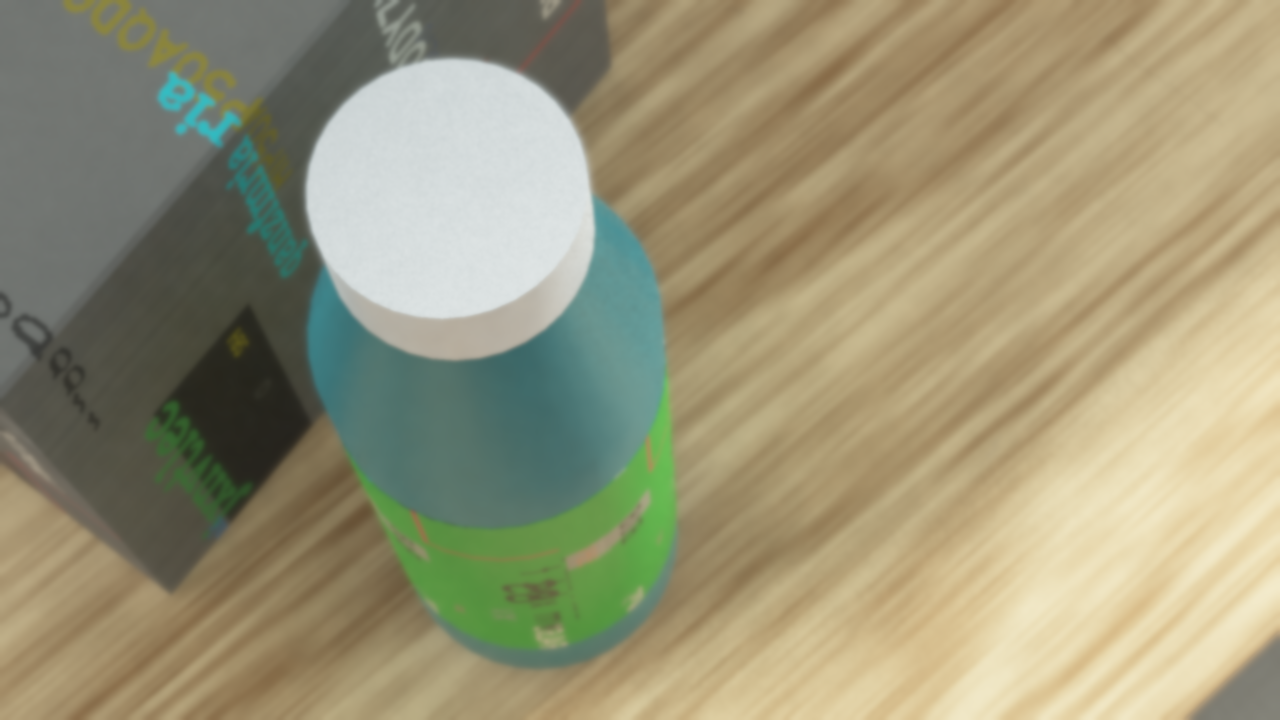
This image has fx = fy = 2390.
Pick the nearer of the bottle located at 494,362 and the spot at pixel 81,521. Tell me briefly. It's the bottle located at 494,362.
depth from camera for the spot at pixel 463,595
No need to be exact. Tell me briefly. Roughly 34 cm from the viewpoint.
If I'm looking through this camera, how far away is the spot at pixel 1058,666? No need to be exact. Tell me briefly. It's 38 cm away.
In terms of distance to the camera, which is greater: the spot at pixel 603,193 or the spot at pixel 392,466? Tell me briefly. Looks like the spot at pixel 603,193.
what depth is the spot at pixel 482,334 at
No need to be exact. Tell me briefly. 25 cm, roughly.
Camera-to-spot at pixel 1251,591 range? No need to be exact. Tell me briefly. About 38 cm.
